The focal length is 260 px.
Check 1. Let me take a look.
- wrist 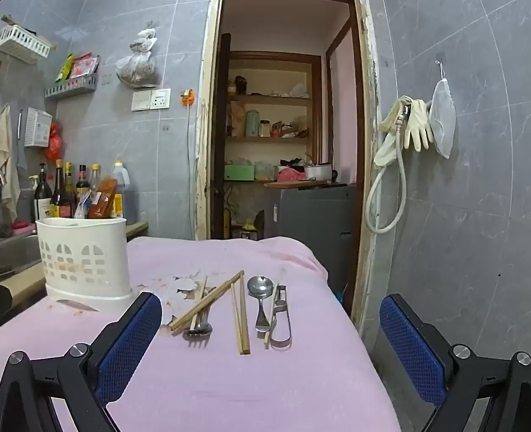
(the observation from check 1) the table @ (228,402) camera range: 18 cm
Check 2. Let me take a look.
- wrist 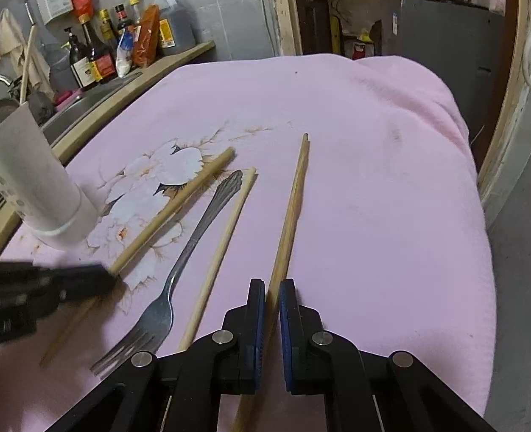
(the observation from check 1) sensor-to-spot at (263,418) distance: 17 cm
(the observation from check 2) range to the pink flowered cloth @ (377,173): 18 cm
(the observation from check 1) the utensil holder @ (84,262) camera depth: 30 cm
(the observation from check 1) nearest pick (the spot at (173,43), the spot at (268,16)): the spot at (173,43)
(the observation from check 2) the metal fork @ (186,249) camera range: 17 cm
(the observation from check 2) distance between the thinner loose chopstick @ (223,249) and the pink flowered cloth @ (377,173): 12 cm
